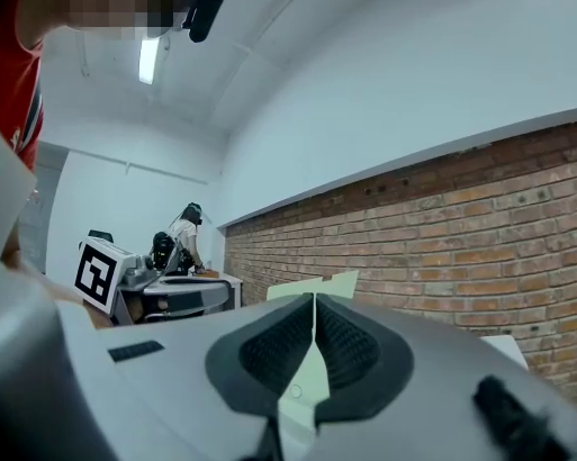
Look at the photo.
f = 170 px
(1) Estimate the distance from the camera to the surface at (240, 241).
Solution: around 215cm
(2) Camera distance of the surface at (264, 141)?
Solution: around 158cm
(3) Distance from camera: which is greater, the surface at (313, 245) or the surface at (271, 242)?
Solution: the surface at (271, 242)
(4) At what distance from the camera does the surface at (217, 187) appear?
Solution: around 285cm
